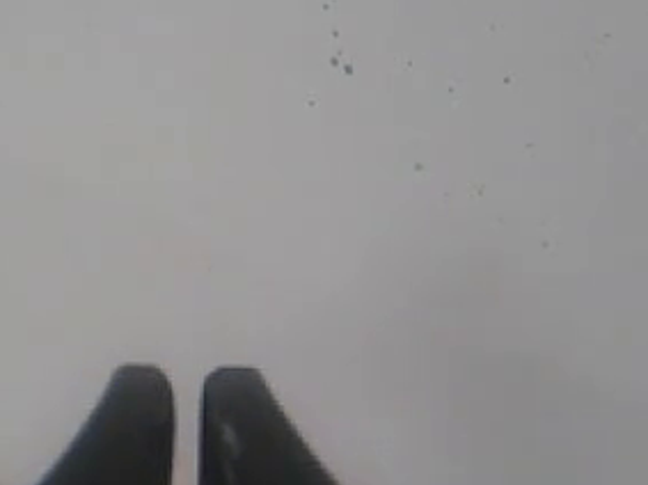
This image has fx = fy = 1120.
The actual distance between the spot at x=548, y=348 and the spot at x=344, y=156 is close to 162 mm.
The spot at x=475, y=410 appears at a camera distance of 669 mm.
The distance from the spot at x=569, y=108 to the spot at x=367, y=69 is 113 mm.
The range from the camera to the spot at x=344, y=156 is 631 mm.
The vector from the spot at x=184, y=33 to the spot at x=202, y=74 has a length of 25 mm.
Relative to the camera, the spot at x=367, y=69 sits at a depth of 623 mm.
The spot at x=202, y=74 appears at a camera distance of 610 mm.
